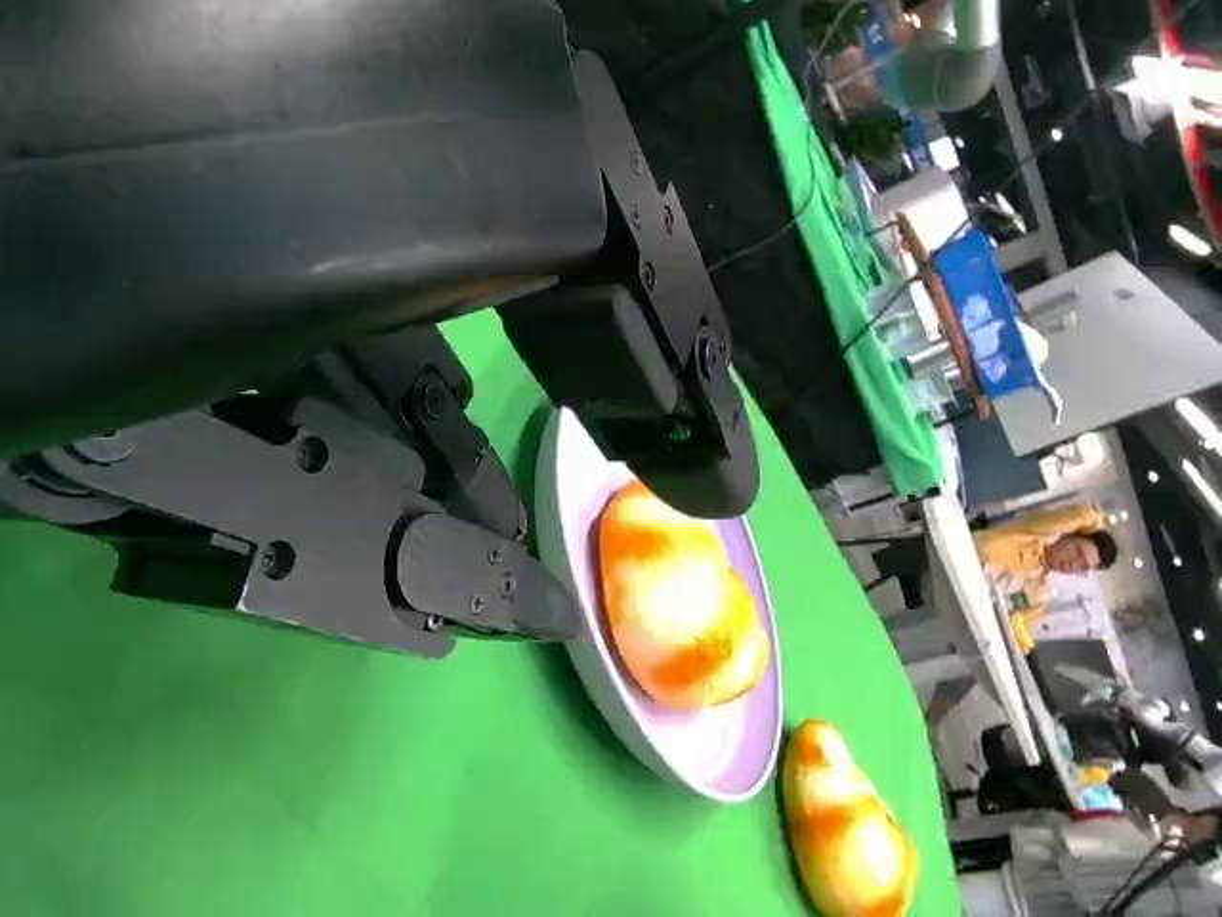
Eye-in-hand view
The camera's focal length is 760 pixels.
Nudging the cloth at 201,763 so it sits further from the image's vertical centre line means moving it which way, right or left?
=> left
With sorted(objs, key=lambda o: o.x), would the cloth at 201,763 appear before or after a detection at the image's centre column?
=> before
